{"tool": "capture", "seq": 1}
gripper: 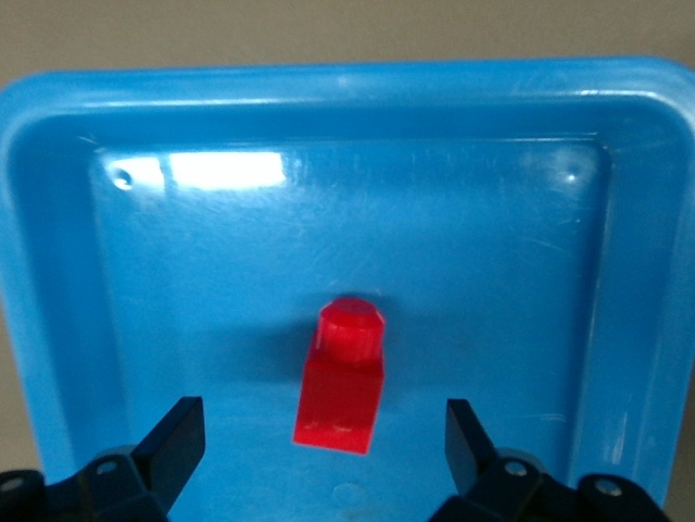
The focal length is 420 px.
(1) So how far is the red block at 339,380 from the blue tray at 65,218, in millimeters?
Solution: Approx. 130 mm.
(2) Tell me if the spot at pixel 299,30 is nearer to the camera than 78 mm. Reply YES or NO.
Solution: NO.
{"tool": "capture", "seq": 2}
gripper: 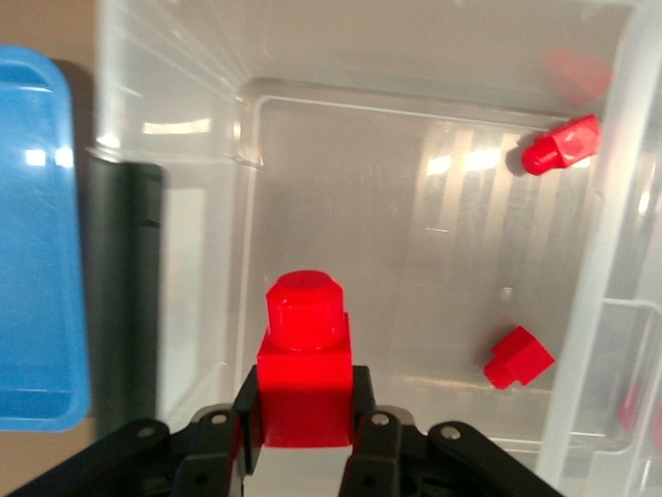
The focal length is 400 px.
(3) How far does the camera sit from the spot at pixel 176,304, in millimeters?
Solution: Approx. 268 mm.
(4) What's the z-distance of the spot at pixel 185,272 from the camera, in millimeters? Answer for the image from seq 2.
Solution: Approx. 279 mm.
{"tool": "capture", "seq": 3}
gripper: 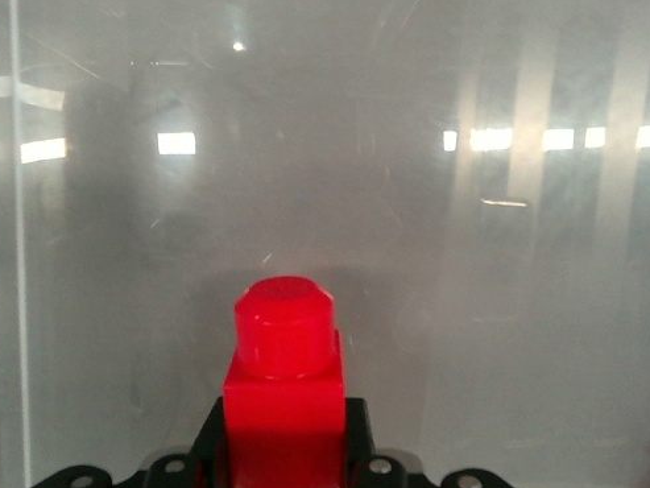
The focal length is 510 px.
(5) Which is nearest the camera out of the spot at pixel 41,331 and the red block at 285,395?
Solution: The red block at 285,395.
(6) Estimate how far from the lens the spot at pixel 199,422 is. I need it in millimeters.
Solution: Approx. 179 mm.
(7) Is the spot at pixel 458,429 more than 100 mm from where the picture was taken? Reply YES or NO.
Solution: YES.
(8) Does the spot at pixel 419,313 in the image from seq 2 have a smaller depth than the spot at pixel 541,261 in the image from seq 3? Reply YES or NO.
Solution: NO.
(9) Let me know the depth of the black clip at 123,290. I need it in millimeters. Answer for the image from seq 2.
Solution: Approx. 195 mm.
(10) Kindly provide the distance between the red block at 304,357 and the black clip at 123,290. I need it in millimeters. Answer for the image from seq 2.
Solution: Approx. 114 mm.
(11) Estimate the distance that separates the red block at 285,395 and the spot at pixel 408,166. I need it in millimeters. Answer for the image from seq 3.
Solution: Approx. 82 mm.
